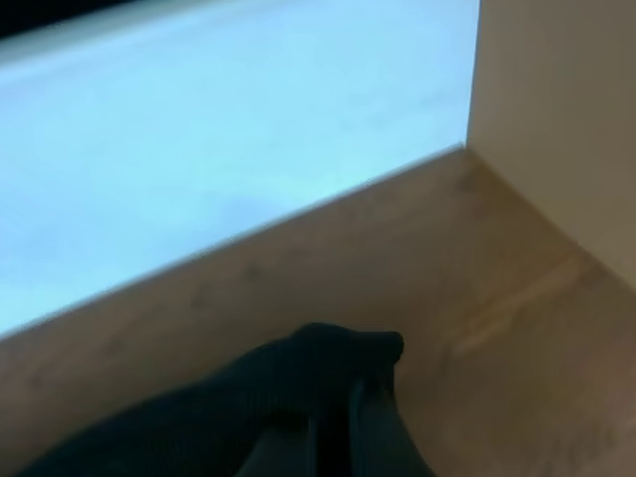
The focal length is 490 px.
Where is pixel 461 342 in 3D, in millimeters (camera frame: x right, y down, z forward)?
(191, 139, 653)

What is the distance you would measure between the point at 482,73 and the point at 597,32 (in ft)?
0.771

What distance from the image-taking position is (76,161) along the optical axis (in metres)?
0.622

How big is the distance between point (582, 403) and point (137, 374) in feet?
1.887

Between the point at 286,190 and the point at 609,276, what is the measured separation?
499mm

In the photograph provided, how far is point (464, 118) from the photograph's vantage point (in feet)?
2.854

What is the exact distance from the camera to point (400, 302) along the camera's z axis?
0.710 meters

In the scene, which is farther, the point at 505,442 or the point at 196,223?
the point at 196,223

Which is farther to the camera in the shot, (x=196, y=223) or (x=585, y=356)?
(x=196, y=223)

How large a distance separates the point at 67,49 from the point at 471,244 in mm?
601

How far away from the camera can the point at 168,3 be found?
56.1 centimetres

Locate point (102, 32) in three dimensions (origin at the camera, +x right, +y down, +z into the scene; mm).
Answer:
(-239, -229, 543)

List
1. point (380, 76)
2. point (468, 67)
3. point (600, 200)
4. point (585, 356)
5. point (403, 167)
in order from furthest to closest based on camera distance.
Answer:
point (403, 167) → point (468, 67) → point (380, 76) → point (600, 200) → point (585, 356)

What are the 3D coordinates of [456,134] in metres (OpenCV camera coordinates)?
(0.255, -0.192, 0.890)

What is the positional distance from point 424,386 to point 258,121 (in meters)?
0.422

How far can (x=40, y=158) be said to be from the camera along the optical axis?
1.968 ft

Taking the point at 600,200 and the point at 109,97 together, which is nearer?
the point at 109,97

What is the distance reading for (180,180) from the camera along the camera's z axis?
0.705 metres

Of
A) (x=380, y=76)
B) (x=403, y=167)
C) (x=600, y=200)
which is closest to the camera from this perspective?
(x=600, y=200)

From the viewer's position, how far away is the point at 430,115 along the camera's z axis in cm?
82.9

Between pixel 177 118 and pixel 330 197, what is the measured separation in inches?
12.22

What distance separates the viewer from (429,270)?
0.740 metres

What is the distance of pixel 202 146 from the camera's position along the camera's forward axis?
0.684 metres
